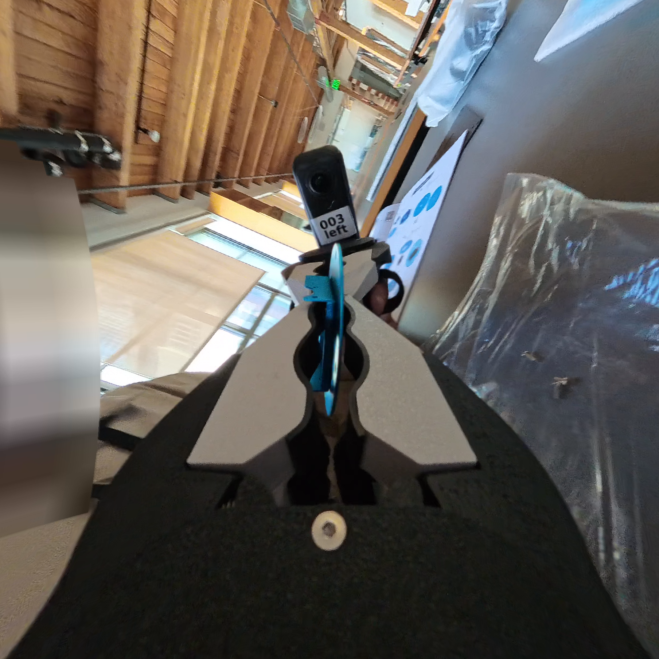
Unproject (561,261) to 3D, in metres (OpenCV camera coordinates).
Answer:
(0.121, -0.035, 0.151)

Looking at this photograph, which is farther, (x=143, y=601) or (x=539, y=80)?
(x=539, y=80)

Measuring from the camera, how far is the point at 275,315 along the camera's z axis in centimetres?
369.6

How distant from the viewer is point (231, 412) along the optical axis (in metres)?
0.08

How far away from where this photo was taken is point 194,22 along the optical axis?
3.48 m

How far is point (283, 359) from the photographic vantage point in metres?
0.09

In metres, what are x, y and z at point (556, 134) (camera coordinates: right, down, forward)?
(0.156, -0.134, 0.200)

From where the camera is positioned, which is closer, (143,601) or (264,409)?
(143,601)

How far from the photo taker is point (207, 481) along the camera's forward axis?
0.06 metres

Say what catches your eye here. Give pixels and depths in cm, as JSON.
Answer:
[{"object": "small bracket", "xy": [318, 288], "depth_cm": 12.6}, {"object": "thin blue metal disc", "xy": [336, 319], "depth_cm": 12.3}]

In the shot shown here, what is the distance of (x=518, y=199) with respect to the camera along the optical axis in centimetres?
18.4

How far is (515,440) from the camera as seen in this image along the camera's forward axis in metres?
0.07

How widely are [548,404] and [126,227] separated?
4.14 meters

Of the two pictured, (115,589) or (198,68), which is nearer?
(115,589)

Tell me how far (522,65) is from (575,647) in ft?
1.43

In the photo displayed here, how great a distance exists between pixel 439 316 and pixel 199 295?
305.6 cm

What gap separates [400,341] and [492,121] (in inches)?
13.66

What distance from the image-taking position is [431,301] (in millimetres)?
286
